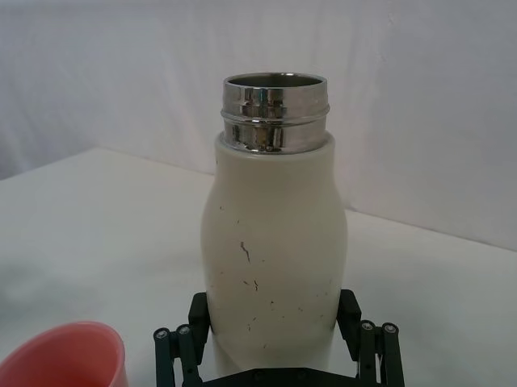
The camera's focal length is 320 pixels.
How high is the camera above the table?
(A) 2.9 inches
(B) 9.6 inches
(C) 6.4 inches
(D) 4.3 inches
(B) 9.6 inches
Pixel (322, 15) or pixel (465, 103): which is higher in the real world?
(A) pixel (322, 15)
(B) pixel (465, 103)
(A) pixel (322, 15)
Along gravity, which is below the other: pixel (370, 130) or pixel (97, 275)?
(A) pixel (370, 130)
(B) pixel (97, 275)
(B) pixel (97, 275)
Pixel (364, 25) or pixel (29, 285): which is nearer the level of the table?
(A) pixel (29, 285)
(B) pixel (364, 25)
(A) pixel (29, 285)
